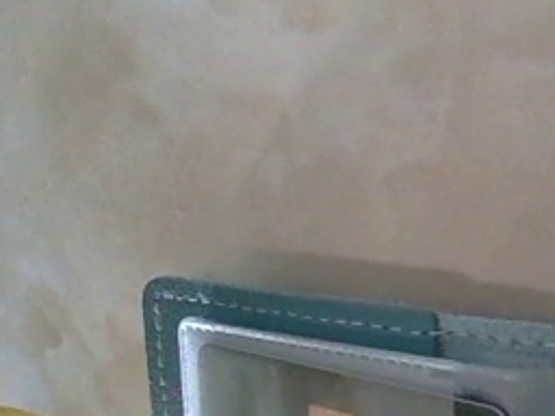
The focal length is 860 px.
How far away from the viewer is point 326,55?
122 mm

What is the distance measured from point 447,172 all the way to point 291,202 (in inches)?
1.11

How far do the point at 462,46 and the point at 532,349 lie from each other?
38 mm

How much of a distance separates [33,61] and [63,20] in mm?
13

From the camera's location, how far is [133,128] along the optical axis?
0.154 meters

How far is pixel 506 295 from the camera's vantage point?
0.341 ft

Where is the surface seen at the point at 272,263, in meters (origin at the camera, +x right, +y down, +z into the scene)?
(-0.001, 0.009, 0.133)

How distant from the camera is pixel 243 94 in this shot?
0.134m

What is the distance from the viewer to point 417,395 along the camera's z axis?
104 millimetres

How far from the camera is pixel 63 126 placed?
16.9 centimetres

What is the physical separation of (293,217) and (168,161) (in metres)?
0.029

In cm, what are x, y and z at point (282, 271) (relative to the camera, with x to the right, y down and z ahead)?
(0.1, 1.0, 13.2)

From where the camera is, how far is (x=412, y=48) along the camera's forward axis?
0.112m

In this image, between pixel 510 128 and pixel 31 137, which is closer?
pixel 510 128

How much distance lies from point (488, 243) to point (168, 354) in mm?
64

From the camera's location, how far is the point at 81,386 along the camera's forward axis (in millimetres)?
174

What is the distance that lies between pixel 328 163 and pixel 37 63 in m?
0.073

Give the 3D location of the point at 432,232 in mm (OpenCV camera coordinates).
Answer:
(20, 3, 111)

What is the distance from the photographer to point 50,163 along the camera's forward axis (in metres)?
0.173
